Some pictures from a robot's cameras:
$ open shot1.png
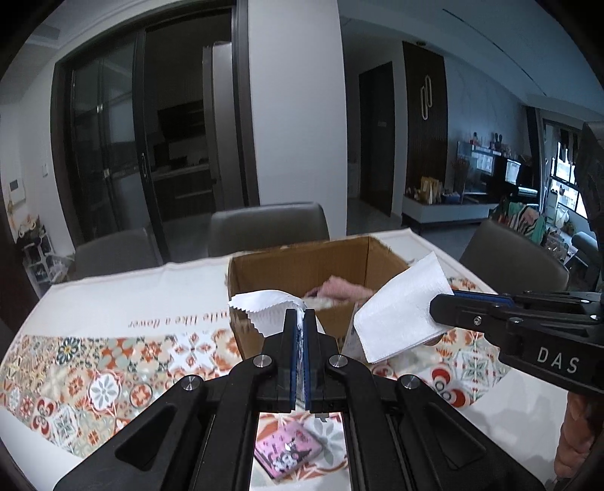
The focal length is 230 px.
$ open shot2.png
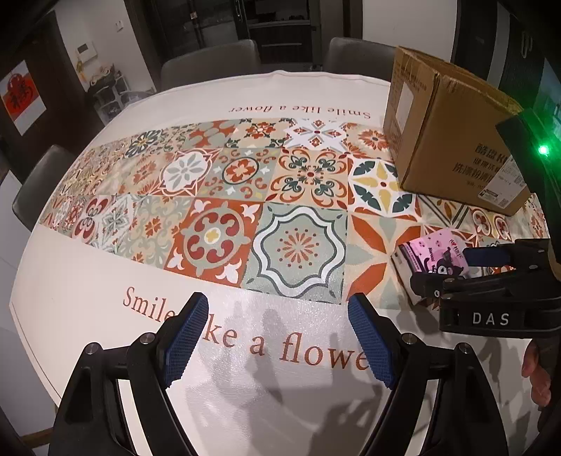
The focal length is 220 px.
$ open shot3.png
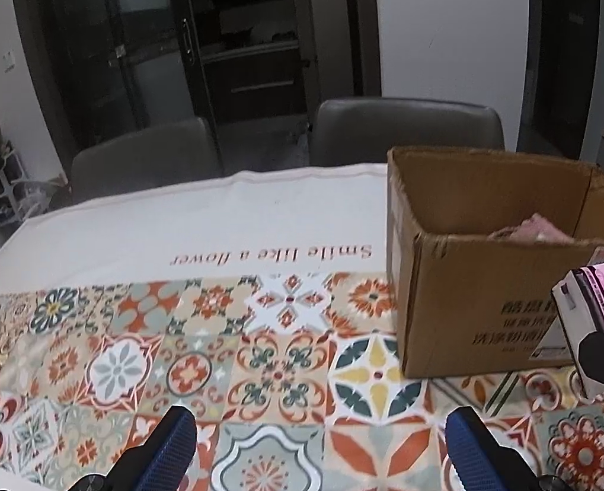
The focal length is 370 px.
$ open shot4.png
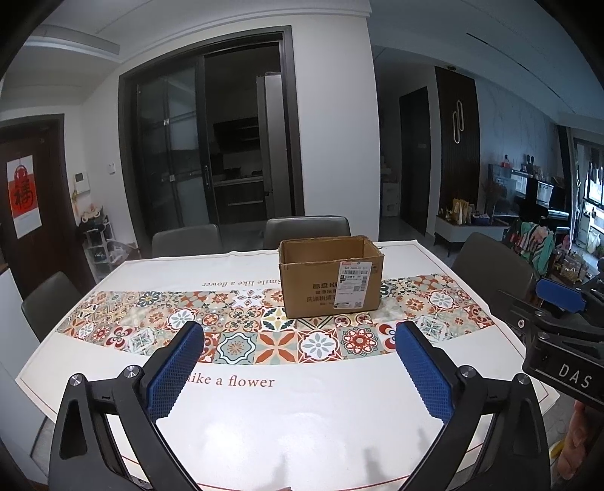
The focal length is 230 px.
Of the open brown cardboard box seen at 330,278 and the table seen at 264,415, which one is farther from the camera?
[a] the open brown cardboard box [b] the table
a
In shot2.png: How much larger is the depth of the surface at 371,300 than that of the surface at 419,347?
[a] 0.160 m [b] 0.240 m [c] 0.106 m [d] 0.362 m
c
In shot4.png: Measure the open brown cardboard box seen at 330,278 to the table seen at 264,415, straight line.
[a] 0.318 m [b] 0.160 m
a
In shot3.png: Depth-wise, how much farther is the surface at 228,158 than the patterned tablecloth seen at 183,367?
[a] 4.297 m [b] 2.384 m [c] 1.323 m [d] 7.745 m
b
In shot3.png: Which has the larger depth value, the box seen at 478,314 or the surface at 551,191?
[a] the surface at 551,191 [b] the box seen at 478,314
a
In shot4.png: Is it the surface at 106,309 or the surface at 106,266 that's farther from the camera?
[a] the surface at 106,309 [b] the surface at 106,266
b
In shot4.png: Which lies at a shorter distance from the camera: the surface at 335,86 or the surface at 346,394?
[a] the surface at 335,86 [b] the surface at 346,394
b
